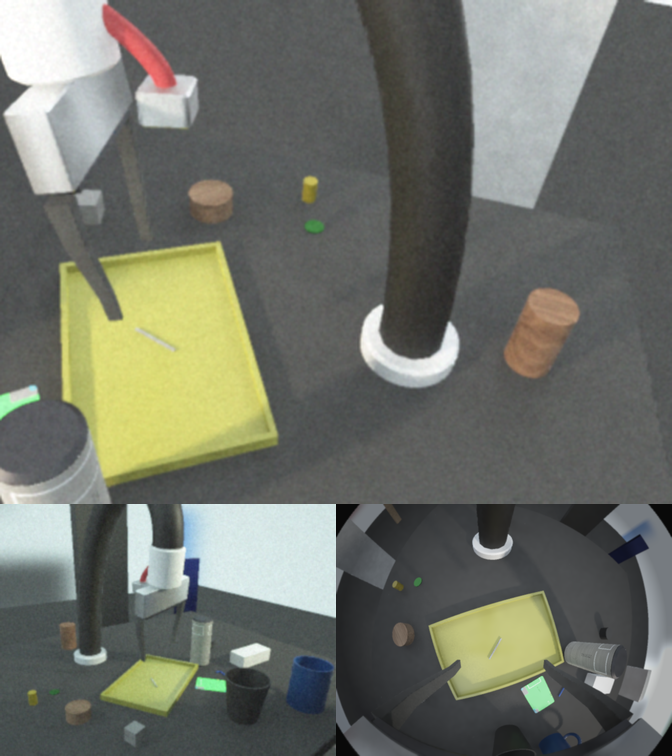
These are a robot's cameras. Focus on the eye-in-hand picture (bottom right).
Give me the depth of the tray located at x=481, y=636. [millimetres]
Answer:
217 millimetres.
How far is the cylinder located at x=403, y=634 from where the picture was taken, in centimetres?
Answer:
17.5 centimetres.
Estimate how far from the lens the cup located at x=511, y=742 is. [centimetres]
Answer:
15.4 centimetres.
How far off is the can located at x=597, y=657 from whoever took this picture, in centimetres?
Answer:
14.1 centimetres.
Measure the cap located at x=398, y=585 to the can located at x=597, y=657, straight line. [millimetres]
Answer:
409 millimetres.
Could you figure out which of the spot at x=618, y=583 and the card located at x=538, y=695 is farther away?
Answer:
The spot at x=618, y=583.
